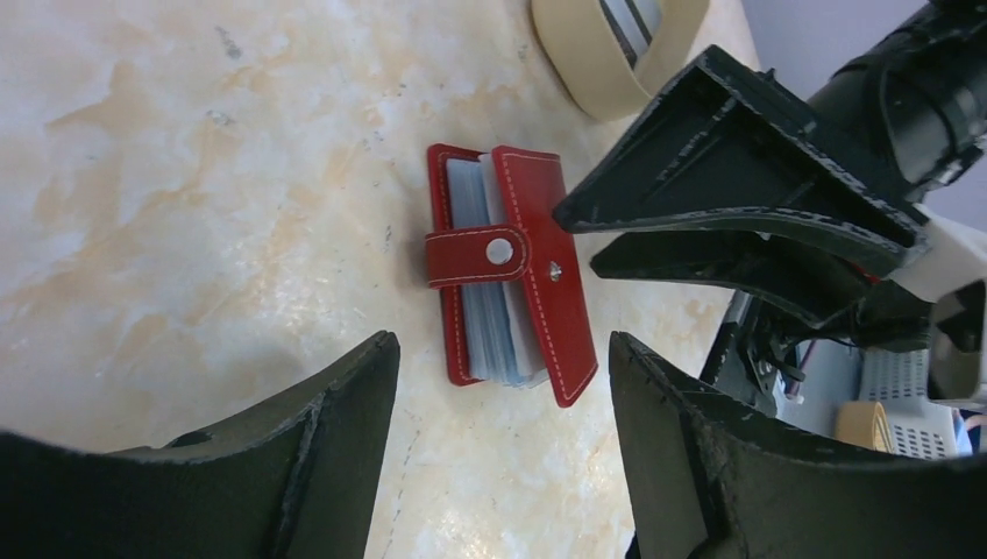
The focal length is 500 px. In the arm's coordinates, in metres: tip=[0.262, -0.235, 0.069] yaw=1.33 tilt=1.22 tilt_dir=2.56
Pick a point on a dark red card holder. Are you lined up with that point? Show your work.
Dark red card holder: at (542, 264)
Going straight down, the gripper lands at: (395, 355)
Error right in the image ≈ 0.042 m
Error up in the image ≈ 0.035 m
Image right, in the arm's axes = (cos(yaw), sin(yaw)) = (cos(1.33), sin(1.33)) = (0.238, 0.971)
Image up, in the arm's axes = (-sin(yaw), cos(yaw)) = (-0.971, 0.238)
Move = error right * image right + error up * image up = 0.042 * (0.238, 0.971) + 0.035 * (-0.971, 0.238) = (-0.024, 0.049) m
New position = tip + move = (0.262, -0.235) + (-0.024, 0.049) = (0.238, -0.186) m
Distance to move = sqrt((-0.024)^2 + 0.049^2) = 0.055 m
Lined up (within 0.02 m)? 0.055 >= 0.02, so no
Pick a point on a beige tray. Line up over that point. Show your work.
Beige tray: at (611, 87)
Going straight down, the gripper lands at: (395, 355)
Error right in the image ≈ 0.110 m
Error up in the image ≈ 0.150 m
Image right, in the arm's axes = (cos(yaw), sin(yaw)) = (cos(1.33), sin(1.33)) = (0.238, 0.971)
Image up, in the arm's axes = (-sin(yaw), cos(yaw)) = (-0.971, 0.238)
Move = error right * image right + error up * image up = 0.110 * (0.238, 0.971) + 0.150 * (-0.971, 0.238) = (-0.119, 0.143) m
New position = tip + move = (0.262, -0.235) + (-0.119, 0.143) = (0.143, -0.092) m
Distance to move = sqrt((-0.119)^2 + 0.143^2) = 0.186 m
Already lined up (within 0.02 m)? 0.186 >= 0.02, so no
